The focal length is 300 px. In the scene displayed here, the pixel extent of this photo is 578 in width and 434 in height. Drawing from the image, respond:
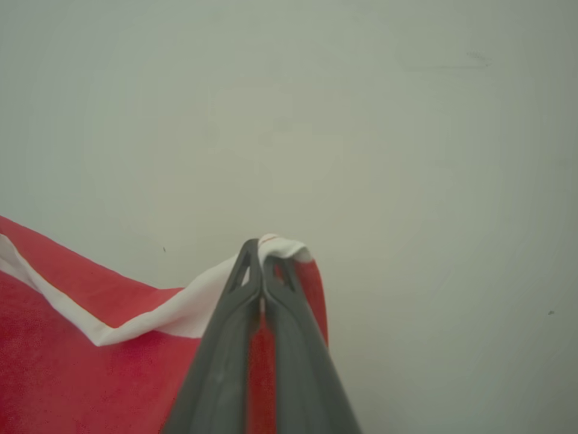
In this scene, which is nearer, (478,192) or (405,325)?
(478,192)

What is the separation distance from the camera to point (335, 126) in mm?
432

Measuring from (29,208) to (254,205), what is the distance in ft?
1.598

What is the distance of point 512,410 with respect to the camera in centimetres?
43.0

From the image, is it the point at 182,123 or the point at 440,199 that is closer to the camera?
the point at 440,199

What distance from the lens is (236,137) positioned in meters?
0.468

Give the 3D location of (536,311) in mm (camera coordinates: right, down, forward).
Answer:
(339, 129, 404)

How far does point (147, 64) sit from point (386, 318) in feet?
1.832

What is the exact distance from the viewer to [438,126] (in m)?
0.400

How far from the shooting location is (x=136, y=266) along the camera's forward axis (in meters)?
0.575

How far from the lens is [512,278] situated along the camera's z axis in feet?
1.335

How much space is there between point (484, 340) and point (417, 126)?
1.051 feet

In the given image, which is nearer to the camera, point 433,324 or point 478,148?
point 478,148

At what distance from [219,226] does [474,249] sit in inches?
15.36

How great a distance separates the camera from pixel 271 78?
1.451 ft

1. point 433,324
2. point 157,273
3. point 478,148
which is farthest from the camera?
point 157,273

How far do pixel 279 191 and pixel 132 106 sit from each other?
11.52 inches

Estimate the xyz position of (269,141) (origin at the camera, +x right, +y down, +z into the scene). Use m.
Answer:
(-0.030, -0.113, 0.457)

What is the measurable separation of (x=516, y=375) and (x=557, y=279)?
15.5 cm

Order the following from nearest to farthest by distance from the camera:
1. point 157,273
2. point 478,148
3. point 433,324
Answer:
point 478,148
point 433,324
point 157,273

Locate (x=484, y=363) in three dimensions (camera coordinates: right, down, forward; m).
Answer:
(0.292, 0.218, 0.431)

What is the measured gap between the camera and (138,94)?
495 mm

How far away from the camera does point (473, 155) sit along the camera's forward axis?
1.296 feet
